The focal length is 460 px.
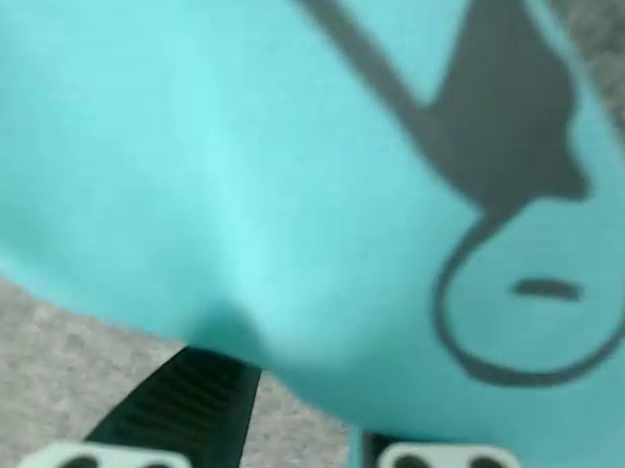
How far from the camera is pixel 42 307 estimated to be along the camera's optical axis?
13.2cm

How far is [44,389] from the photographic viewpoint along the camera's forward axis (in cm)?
15.6

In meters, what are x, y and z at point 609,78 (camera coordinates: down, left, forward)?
(-0.027, -0.053, 0.081)

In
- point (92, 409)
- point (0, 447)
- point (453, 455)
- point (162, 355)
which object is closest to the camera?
point (453, 455)

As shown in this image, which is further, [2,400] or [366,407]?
[2,400]

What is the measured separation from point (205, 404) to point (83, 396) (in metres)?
0.088

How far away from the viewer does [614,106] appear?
8.4 cm

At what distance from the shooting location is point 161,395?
9.1 cm

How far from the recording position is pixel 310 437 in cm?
15.5

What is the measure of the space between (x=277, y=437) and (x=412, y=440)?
0.268ft

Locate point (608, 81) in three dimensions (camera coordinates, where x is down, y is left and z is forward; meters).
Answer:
(-0.027, -0.052, 0.081)

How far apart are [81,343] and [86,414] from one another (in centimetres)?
3.9

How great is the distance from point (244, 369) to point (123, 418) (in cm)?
2.8

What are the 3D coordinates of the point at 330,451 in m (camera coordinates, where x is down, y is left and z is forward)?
(0.075, -0.006, 0.158)

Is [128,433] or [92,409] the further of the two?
[92,409]

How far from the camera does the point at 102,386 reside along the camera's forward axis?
151 millimetres

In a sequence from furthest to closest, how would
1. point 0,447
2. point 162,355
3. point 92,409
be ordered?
point 0,447, point 92,409, point 162,355

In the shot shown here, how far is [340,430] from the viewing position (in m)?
0.151

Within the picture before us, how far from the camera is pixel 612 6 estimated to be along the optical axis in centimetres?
7.4

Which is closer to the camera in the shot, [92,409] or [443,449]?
[443,449]

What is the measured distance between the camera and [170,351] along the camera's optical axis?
137mm

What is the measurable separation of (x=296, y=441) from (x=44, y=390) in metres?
0.087
